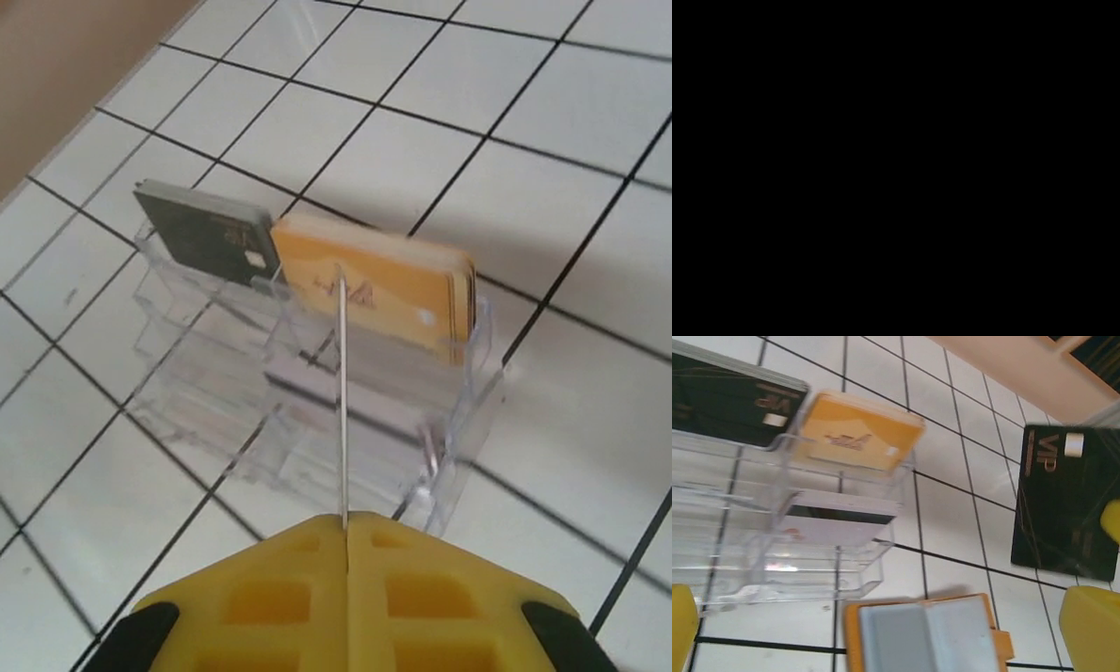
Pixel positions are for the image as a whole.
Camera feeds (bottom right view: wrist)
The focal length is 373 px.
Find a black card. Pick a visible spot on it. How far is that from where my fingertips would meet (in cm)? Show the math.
Where the fingertips would meet: pixel (879, 603), depth ~ 9.4 cm
Black card: pixel (1068, 508), depth ~ 20.1 cm
Ahead = object depth - fingertip depth = 20.1 - 9.4 = 10.7 cm
Right of the fingertips ~ 10.5 cm
Down from the fingertips ~ -1.2 cm
Straight-line distance = sqrt(ahead**2 + right**2 + down**2) = sqrt(10.7**2 + 10.5**2 + (-1.2)**2) = 15.0 cm
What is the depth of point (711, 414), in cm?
21.0
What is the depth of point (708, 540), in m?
0.265
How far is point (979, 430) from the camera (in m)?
0.581
